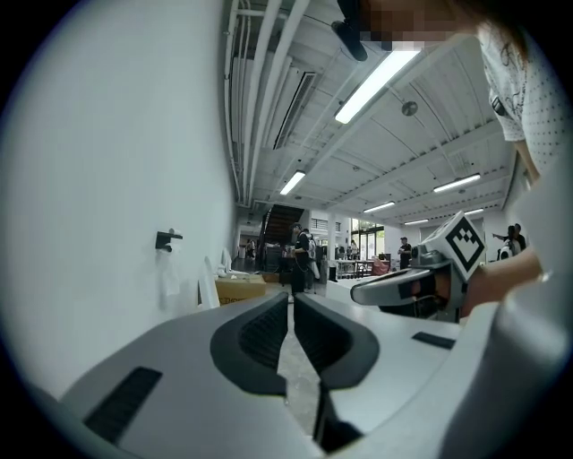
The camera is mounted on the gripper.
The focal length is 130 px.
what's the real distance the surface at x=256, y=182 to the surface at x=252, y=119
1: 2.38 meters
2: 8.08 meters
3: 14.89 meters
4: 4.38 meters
1: 2.38 meters
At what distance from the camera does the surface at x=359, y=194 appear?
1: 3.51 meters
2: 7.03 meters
1: 3.51 meters
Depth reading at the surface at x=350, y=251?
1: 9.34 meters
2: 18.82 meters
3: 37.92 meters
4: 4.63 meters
4: 4.63 meters
